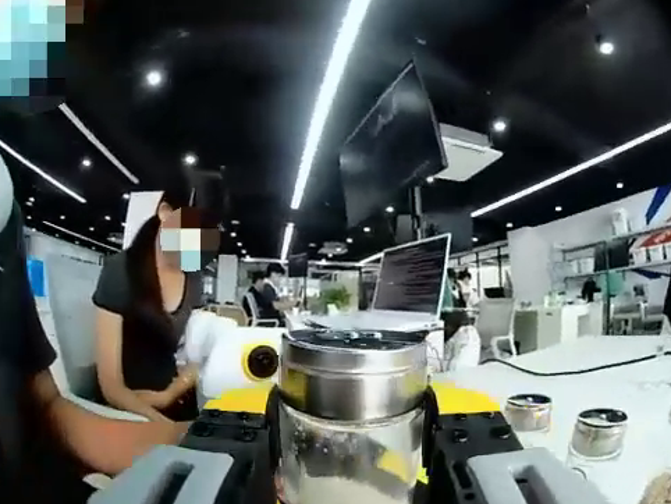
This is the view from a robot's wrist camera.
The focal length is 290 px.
Which has the lower depth value, the spot at (454, 433) or the seated person at (153, 318)?
spot at (454, 433)
please estimate depth for the spot at (272, 195)
Give it in feet. Digits only.
16.8
What's the depth of the spot at (167, 75) in this frame in feet? Digits only.
7.5
What's the camera's distance to the spot at (522, 256) in feet? Digits only.
16.0
Which of the spot at (359, 114) and the spot at (422, 323) is at the greater distance from the camera?
spot at (359, 114)
Find the depth of the spot at (217, 159). Give it in feet. Digits only.
13.1
How far would I have to move to get from the spot at (522, 256) to the seated person at (153, 318) in a straight line in feet? Digits only.
19.3
